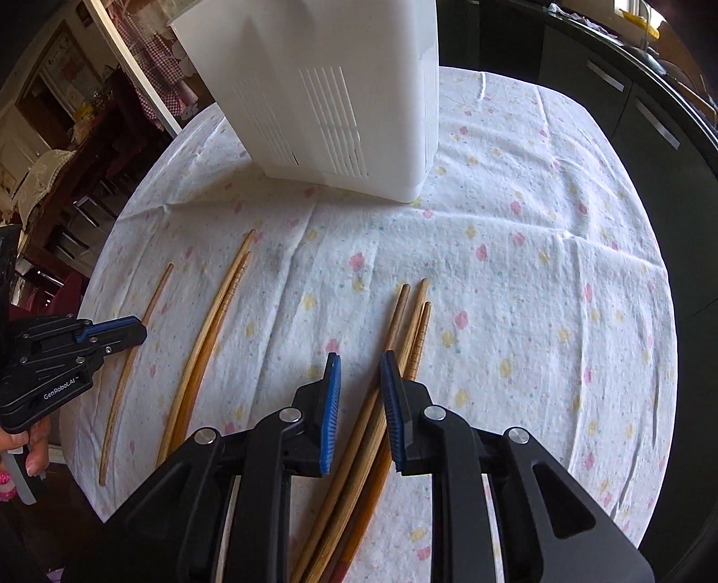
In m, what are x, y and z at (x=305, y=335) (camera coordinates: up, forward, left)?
(-0.021, 0.146, 0.027)

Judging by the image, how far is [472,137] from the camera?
18.6 cm

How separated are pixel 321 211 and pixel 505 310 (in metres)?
0.129

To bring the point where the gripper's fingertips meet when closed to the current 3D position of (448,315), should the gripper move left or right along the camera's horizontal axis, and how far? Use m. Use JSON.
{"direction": "right", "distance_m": 0.046}

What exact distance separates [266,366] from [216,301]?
0.191 ft

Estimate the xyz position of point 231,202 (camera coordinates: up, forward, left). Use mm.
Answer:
(78, 204, 103)

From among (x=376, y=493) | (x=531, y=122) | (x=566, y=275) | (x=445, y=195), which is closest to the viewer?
(x=376, y=493)

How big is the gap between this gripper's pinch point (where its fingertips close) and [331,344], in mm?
23

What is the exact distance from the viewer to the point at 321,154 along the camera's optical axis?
0.154 metres

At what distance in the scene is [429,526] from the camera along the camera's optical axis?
9.6 cm

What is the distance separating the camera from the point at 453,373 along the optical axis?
0.411 feet

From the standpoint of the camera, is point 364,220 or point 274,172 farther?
point 274,172

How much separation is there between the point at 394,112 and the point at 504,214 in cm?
9.6

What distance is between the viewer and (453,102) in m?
0.212

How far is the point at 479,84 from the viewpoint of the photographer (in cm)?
22.6

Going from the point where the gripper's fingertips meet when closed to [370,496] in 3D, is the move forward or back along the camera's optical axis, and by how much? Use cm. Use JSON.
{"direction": "back", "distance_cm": 2.3}

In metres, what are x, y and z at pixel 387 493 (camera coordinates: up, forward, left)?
(-0.095, 0.108, -0.015)

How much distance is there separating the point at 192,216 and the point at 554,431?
0.305 metres

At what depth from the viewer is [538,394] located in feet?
0.364

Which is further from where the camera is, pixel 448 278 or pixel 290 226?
pixel 290 226

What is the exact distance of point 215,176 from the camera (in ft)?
0.748

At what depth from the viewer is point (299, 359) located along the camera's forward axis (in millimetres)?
142

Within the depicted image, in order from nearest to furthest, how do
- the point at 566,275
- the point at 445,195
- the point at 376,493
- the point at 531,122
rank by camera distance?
the point at 376,493 → the point at 566,275 → the point at 445,195 → the point at 531,122

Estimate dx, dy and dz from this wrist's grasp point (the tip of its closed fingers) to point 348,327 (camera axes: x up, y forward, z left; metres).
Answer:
(0.020, 0.015, 0.005)

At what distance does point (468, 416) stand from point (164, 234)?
10.99 inches

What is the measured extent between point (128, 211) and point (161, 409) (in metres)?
0.276

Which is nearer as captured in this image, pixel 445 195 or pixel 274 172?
pixel 445 195
